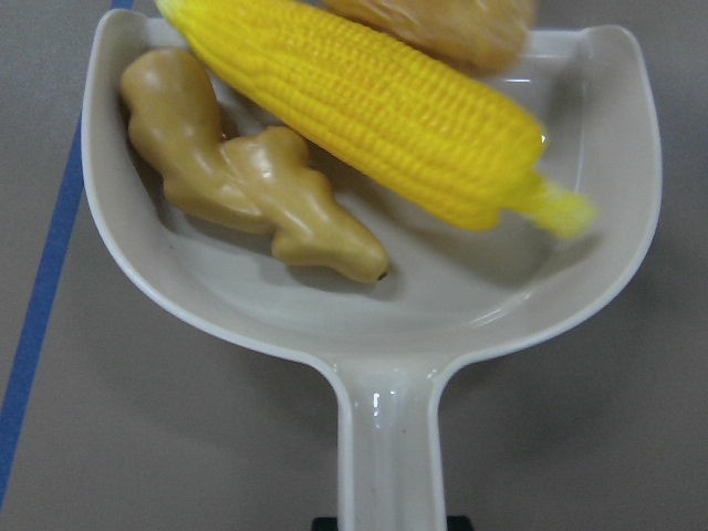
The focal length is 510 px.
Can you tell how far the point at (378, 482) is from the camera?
Approx. 14.6 cm.
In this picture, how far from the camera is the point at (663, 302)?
Approx. 23.3 cm.
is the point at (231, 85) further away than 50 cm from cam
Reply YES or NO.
NO.
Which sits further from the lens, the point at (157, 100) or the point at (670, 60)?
The point at (670, 60).
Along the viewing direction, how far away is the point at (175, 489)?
Approx. 20.9 cm.
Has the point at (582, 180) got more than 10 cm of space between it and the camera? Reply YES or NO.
YES.
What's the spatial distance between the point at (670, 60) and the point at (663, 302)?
Approx. 12.4 cm.
